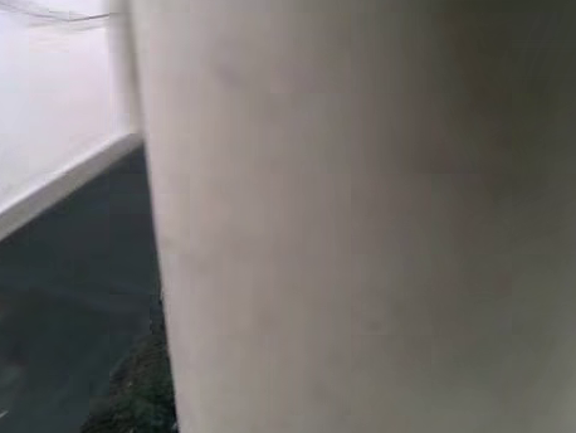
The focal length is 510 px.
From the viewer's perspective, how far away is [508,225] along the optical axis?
43 millimetres

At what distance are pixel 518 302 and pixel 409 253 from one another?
11 millimetres

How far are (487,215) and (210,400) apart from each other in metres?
0.04

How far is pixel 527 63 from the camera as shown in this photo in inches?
1.52

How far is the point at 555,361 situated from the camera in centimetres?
4.9

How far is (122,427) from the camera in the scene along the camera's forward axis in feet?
0.21

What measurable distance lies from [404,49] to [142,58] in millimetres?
26

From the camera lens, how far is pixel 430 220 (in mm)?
42

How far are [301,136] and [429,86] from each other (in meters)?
0.01

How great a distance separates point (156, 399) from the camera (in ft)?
0.21

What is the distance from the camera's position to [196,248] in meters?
0.05

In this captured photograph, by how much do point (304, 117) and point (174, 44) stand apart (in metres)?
0.01

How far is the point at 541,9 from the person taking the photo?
1.48 inches

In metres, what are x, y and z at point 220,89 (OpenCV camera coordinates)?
(-0.006, -0.011, 0.043)

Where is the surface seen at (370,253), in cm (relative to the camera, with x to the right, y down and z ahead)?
(0.7, 0.3, 4.4)

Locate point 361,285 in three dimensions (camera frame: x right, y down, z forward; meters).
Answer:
(0.006, 0.006, 0.045)

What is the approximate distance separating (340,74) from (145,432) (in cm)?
4.9

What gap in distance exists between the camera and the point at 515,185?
0.136 feet
